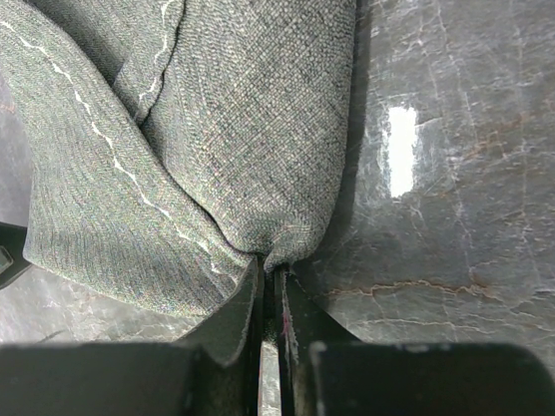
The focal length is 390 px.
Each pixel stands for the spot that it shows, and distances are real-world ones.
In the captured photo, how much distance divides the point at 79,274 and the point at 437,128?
0.189 metres

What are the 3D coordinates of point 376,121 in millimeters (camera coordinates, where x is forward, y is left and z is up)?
(117, -30, 26)

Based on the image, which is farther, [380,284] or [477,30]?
[380,284]

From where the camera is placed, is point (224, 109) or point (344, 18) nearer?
point (344, 18)

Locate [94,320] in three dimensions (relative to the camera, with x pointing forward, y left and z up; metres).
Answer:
(0.289, 0.138, -0.085)

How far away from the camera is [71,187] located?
0.699 feet

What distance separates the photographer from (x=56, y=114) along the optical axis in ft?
0.699

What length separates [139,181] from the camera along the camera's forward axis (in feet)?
0.565

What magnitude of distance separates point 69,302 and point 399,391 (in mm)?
338

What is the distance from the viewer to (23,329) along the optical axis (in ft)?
1.369

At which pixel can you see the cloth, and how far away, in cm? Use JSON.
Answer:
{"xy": [250, 107], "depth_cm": 13.2}

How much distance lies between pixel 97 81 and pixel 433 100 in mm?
144

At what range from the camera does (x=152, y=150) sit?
0.167m

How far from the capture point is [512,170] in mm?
98

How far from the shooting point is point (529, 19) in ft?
0.291

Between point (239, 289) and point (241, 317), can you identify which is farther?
point (239, 289)

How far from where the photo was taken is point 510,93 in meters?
0.095

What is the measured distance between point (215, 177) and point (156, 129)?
0.042 metres
